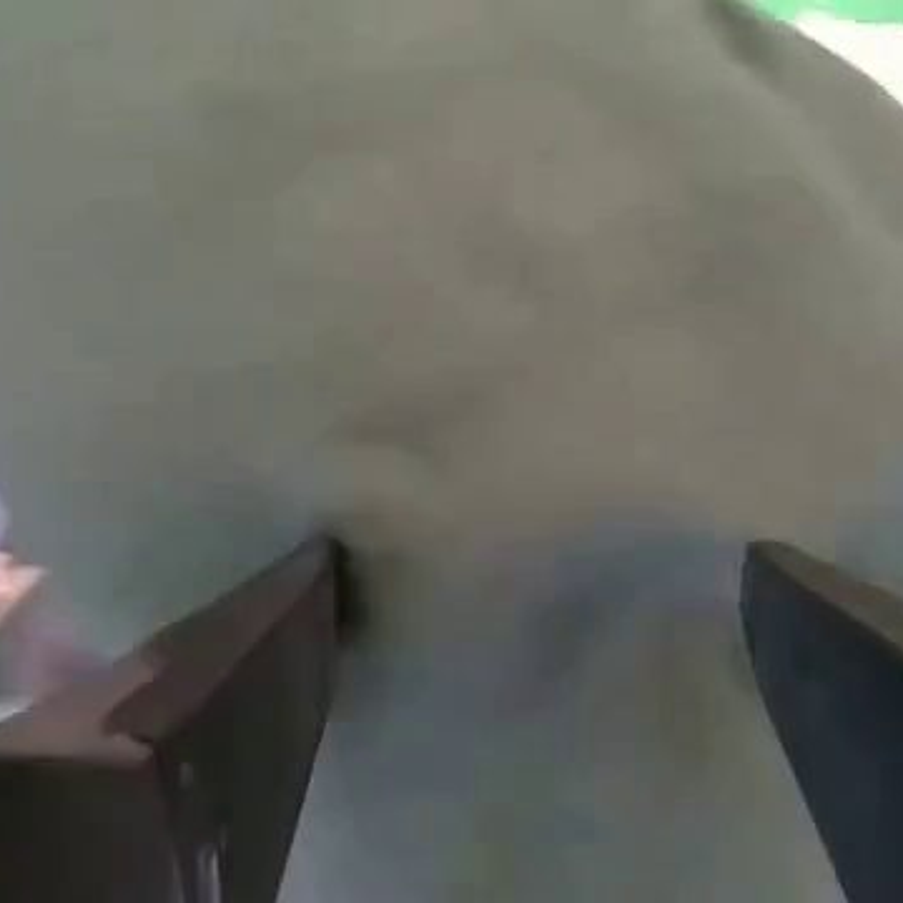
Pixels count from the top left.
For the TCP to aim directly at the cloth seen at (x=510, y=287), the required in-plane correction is 5 mm left and 36 mm up.
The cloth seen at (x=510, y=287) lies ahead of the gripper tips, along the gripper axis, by 21 mm.
